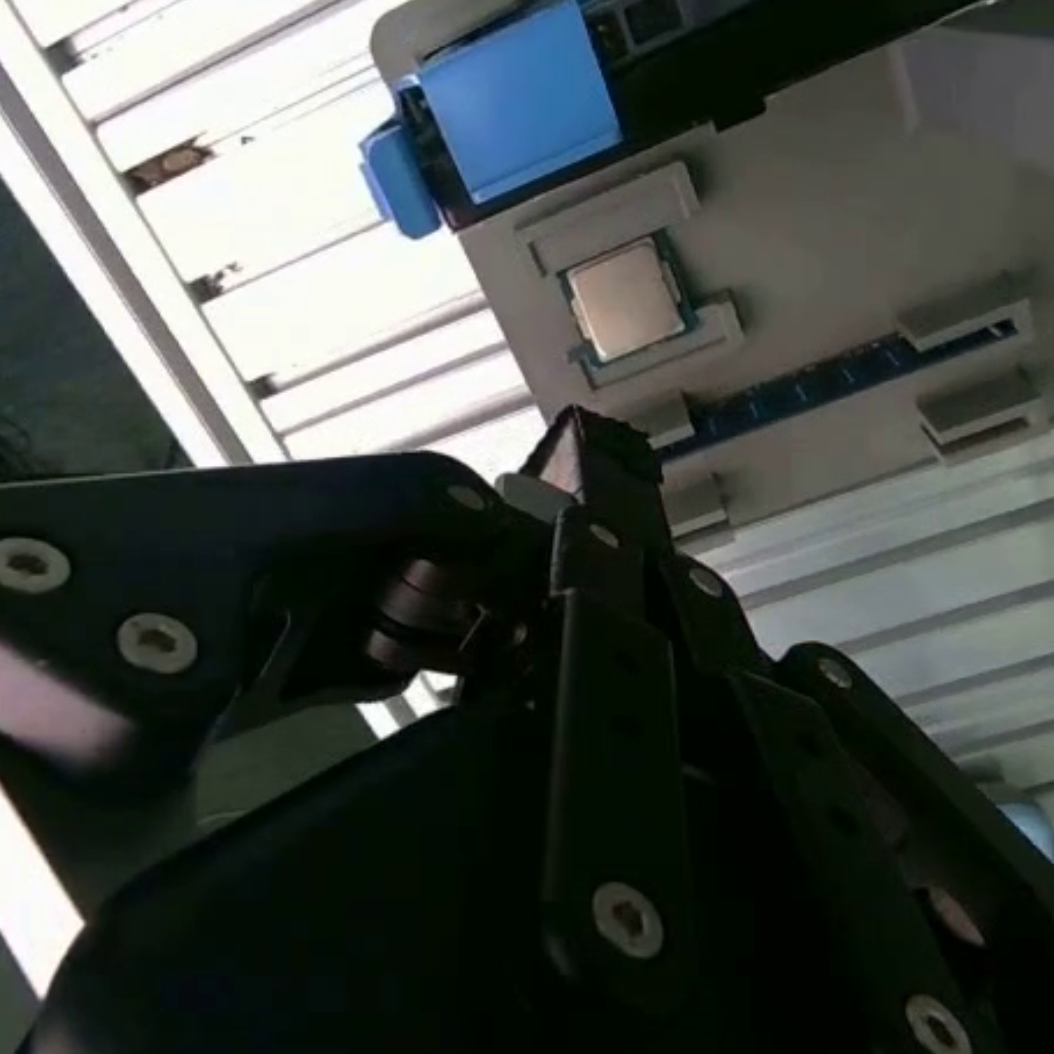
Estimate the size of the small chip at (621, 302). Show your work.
Physical span ≈ 3.5 cm
Edges: (578, 320), (677, 280)
Span in the image = √((677 − 578)² + (320 − 280)²) = 107 px
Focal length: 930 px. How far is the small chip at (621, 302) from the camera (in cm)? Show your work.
Distance = focal length × physical span ÷ span in the image = 930 × 3.5 ÷ 107 = 30.4 cm
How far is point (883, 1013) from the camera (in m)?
0.07
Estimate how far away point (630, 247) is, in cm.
29.8
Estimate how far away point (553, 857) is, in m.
0.07
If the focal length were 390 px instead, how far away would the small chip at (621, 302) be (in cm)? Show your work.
Distance = focal length × physical span ÷ span in the image = 390 × 3.5 ÷ 107 = 12.8 cm
